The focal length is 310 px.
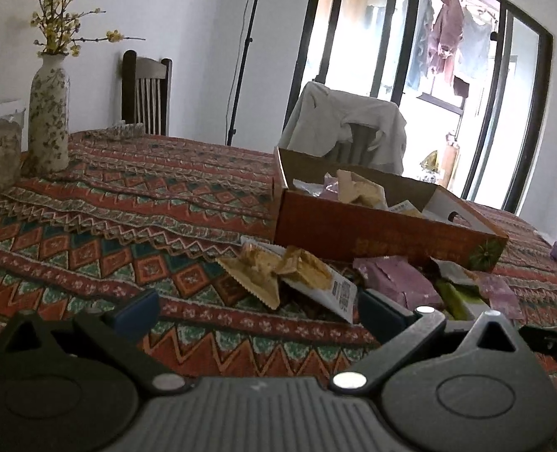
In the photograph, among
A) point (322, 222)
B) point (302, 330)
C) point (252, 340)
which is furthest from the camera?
point (322, 222)

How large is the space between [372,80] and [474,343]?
2.333 m

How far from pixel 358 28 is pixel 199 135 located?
149.1 cm

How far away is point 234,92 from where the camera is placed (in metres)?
1.800

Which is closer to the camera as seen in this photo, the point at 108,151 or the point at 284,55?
the point at 108,151

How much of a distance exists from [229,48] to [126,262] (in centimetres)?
192.6

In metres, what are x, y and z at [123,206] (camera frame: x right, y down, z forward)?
(-0.194, -0.023, 0.356)

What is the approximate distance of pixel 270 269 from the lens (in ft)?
0.855

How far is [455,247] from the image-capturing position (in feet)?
1.144

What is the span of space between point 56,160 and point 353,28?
2331mm

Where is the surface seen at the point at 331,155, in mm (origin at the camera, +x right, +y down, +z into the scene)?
(237, -312, 1349)

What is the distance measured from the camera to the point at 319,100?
49.76 inches

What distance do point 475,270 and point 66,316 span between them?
0.471 m

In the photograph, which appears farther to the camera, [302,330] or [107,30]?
[107,30]

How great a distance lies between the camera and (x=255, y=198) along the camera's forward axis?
18.93 inches

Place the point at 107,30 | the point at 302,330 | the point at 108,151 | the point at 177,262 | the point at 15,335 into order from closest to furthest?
the point at 15,335 → the point at 302,330 → the point at 177,262 → the point at 108,151 → the point at 107,30

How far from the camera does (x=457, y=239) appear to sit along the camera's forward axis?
0.344 m

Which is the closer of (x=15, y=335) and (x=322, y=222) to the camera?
(x=15, y=335)

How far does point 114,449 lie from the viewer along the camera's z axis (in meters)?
0.036

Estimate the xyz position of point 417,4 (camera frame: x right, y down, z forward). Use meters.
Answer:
(1.072, -1.632, 1.716)

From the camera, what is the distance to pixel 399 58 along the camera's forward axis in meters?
1.923

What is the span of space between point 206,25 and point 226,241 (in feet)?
5.726

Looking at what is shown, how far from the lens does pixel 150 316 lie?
0.115 meters
